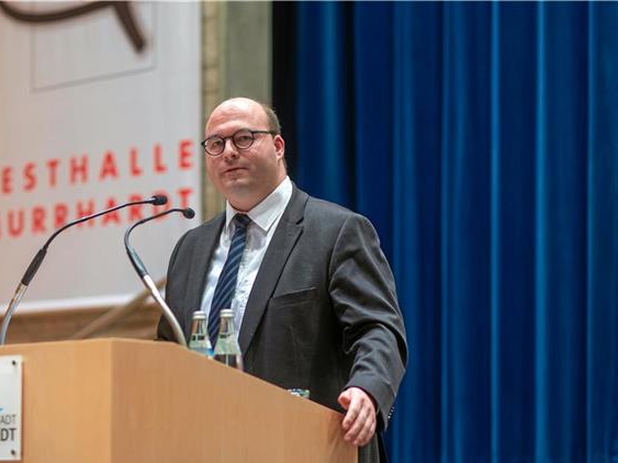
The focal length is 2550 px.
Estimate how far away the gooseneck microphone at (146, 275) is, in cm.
483.2
